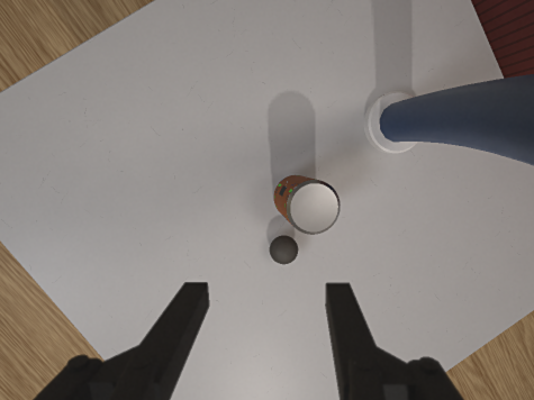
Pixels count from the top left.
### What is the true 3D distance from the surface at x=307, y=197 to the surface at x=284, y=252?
About 118 millimeters

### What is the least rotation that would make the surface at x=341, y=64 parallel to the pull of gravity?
About 90°

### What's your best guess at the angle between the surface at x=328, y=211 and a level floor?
About 0°

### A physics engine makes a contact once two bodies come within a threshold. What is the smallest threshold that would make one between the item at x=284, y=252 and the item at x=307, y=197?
About 24 millimeters

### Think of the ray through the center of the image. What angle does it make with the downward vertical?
About 9°

